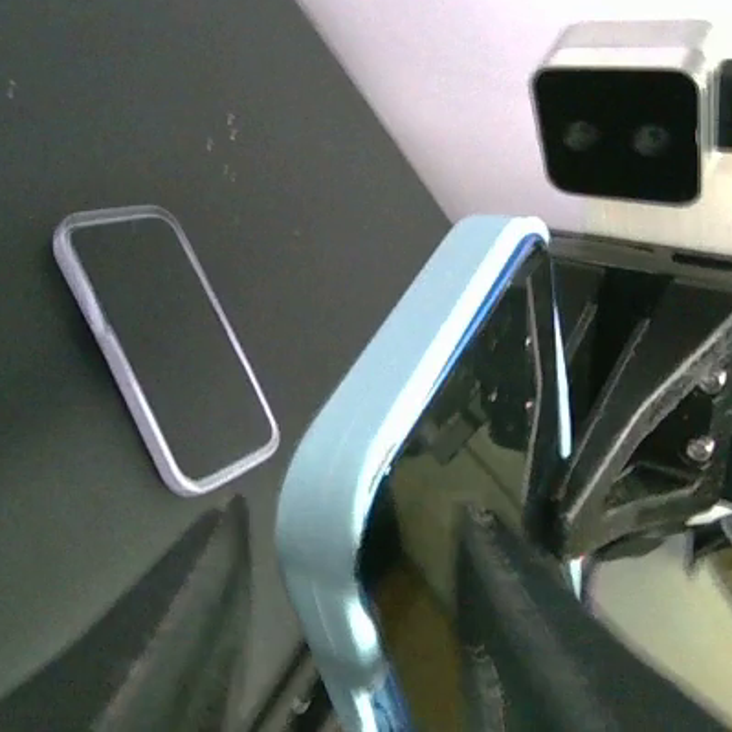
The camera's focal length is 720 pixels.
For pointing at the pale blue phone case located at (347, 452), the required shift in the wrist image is up.
